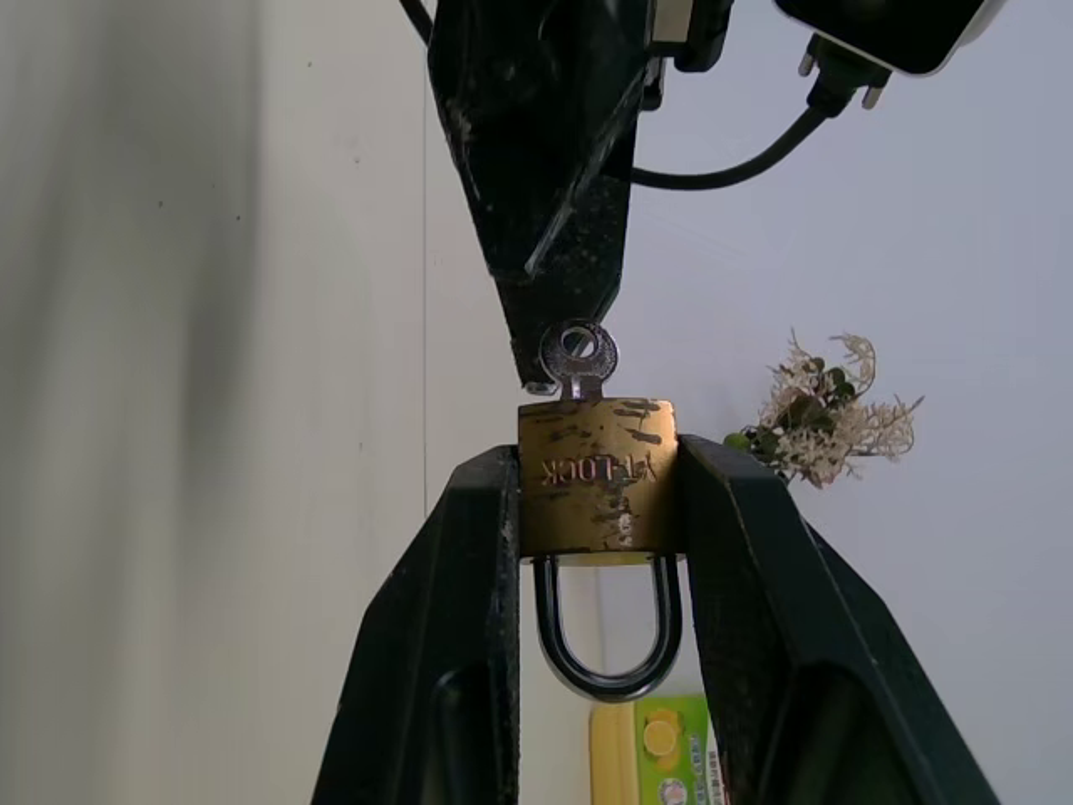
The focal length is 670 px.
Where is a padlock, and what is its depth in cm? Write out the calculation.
Pixel: (597, 453)
Endpoints: (597, 325), (603, 699)
Span in the image = √((603 − 597)² + (699 − 325)²) = 374 px
Actual span ≈ 5.7 cm
Distance from the camera = focal length × actual span ÷ span in the image = 670 × 5.7 ÷ 374 = 10.2 cm
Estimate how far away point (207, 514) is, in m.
0.173
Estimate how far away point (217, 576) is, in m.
0.173
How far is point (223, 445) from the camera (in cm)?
18.3
